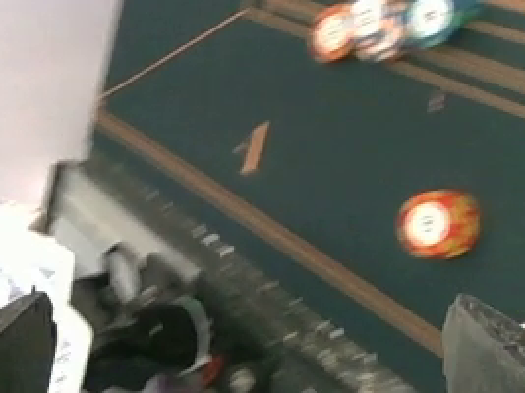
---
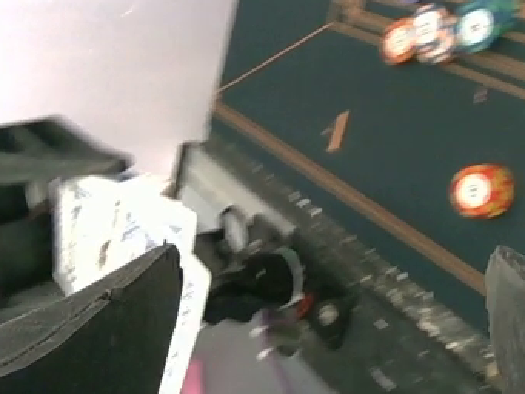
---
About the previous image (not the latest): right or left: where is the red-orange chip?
Right.
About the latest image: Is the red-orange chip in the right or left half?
Right.
